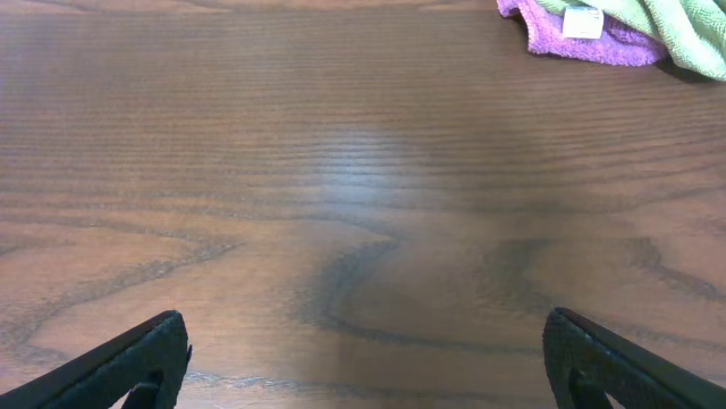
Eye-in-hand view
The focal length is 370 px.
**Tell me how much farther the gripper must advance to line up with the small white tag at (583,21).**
183 mm

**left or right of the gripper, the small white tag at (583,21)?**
Right

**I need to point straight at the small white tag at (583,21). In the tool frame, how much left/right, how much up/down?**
Right: 138 mm / up: 80 mm

